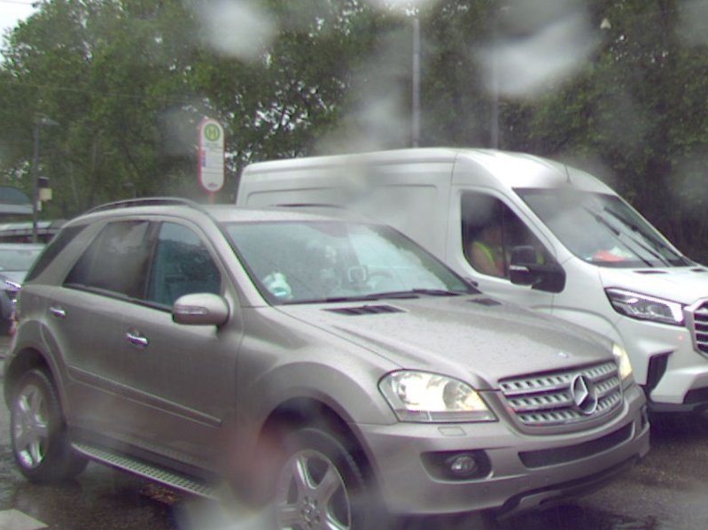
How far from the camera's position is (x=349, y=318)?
4.12 meters

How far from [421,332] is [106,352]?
2.02 meters

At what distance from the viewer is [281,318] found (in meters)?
4.26

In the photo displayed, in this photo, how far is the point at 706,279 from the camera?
6.67m

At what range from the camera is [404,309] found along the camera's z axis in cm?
423

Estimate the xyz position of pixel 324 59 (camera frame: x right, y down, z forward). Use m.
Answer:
(-1.50, -11.19, 50.03)

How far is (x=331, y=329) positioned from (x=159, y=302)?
3.93 ft

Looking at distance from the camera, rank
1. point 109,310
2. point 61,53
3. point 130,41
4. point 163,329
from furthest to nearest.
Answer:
point 61,53
point 130,41
point 109,310
point 163,329

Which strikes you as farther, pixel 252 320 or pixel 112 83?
pixel 112 83

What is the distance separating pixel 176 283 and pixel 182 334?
49 centimetres

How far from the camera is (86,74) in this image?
5960 centimetres

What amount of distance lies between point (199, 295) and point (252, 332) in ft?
1.21

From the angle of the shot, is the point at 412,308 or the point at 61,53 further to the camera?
the point at 61,53

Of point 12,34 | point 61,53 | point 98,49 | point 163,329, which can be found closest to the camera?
point 163,329

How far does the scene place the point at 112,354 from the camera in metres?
5.23

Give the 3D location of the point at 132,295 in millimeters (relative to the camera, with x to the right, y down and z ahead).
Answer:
(-1172, 156, 5099)

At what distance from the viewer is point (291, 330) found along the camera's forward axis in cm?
408

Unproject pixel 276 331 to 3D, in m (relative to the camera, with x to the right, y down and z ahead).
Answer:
(-0.34, 0.29, 4.23)

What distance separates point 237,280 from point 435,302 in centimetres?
98

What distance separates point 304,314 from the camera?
4276 mm

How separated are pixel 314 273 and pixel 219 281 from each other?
4.22ft

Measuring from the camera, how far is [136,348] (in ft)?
16.6

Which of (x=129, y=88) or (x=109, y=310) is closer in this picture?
(x=109, y=310)
